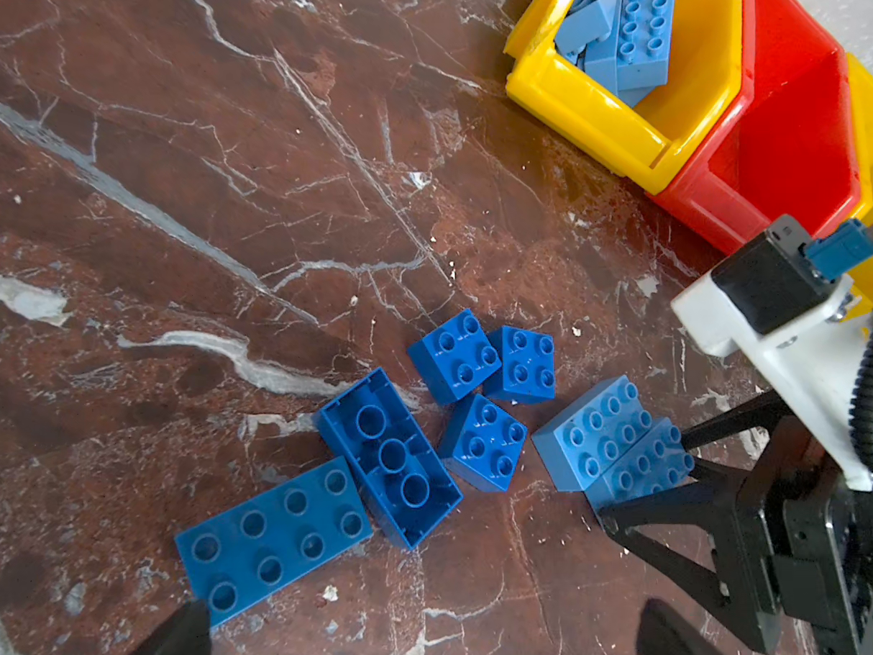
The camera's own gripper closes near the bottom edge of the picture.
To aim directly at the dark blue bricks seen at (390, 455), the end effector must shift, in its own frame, down.
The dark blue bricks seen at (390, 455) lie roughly 0.111m from the fingertips.
